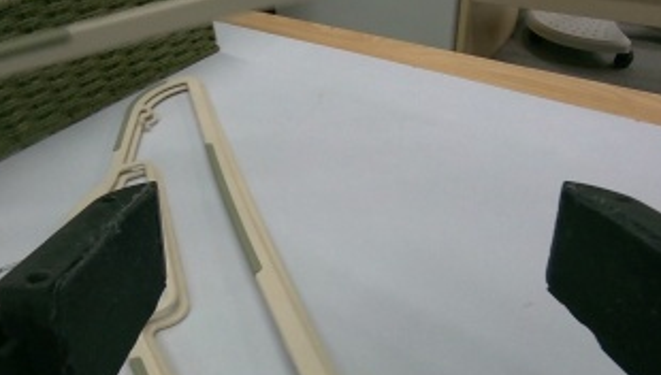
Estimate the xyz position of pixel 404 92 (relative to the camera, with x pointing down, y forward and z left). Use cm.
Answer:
(-8.9, 43.2, -6.8)

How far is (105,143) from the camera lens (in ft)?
1.299

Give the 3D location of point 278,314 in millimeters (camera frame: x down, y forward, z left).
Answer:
(68, 249, 28)

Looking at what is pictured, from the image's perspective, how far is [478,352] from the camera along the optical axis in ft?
0.758

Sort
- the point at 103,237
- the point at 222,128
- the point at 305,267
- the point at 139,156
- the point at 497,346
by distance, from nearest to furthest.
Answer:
the point at 103,237 < the point at 497,346 < the point at 305,267 < the point at 139,156 < the point at 222,128

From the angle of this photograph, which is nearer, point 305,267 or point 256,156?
point 305,267

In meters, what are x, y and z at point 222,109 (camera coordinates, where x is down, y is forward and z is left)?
(-0.073, 0.429, 0.101)

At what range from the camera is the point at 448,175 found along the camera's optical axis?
337 mm

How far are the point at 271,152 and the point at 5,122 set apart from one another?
229 mm

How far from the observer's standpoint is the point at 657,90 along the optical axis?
1537mm

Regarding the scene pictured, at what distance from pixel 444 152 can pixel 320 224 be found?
119mm

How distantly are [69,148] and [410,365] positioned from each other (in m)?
0.338

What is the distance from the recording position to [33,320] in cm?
5.9

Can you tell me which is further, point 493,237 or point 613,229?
point 493,237

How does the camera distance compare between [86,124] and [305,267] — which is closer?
[305,267]

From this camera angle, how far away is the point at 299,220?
309 millimetres

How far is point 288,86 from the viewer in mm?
457

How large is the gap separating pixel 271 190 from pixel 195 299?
100 mm

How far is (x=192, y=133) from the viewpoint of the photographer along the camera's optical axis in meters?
0.402

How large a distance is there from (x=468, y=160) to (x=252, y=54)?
0.946 ft

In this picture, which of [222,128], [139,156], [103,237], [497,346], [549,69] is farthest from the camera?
[549,69]

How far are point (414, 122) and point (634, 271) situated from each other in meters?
0.321

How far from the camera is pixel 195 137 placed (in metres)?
0.396
